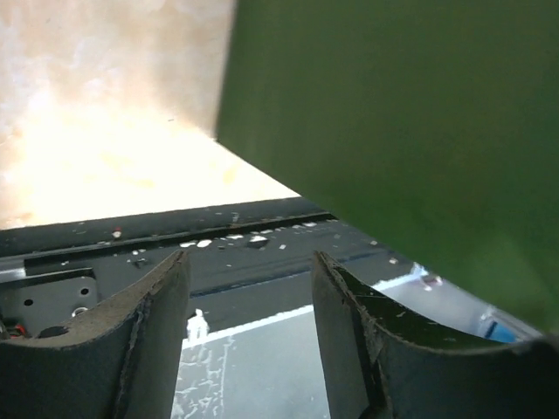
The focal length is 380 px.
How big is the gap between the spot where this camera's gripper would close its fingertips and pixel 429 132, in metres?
0.085

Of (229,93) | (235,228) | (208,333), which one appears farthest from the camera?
(208,333)

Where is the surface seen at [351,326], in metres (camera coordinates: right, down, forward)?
(0.017, 0.028, 0.091)

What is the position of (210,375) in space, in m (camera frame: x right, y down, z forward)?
(-0.080, 0.193, 0.430)

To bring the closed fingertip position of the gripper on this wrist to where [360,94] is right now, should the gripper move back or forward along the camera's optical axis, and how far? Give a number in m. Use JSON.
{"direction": "forward", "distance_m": 0.028}

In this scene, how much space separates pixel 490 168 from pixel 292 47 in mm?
131

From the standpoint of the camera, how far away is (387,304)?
95 millimetres

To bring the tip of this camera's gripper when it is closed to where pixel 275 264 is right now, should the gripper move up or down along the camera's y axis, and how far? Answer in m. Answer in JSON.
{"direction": "down", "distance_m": 0.041}

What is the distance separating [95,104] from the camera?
25.1 cm

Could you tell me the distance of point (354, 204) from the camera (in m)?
0.183

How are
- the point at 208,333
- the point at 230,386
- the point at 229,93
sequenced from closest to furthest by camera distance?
the point at 229,93 < the point at 208,333 < the point at 230,386

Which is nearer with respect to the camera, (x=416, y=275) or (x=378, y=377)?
(x=378, y=377)

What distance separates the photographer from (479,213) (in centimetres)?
13.6

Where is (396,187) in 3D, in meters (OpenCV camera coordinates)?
(0.049, -0.009, 0.163)

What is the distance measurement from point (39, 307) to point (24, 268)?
0.035 metres

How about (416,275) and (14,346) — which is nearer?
(14,346)

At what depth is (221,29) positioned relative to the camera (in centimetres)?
27.7

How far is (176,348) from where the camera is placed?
0.121 meters

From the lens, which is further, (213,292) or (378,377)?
(213,292)

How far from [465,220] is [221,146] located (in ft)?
0.730

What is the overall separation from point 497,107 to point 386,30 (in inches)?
2.38

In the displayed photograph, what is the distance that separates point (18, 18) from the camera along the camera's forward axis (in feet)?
0.682

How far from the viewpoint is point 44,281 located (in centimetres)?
27.8

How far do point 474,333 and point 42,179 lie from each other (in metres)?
0.891

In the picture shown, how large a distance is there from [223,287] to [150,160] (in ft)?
0.525

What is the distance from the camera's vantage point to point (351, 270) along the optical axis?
49.4cm

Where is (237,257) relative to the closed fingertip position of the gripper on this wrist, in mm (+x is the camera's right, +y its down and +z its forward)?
(-32, 29, 232)
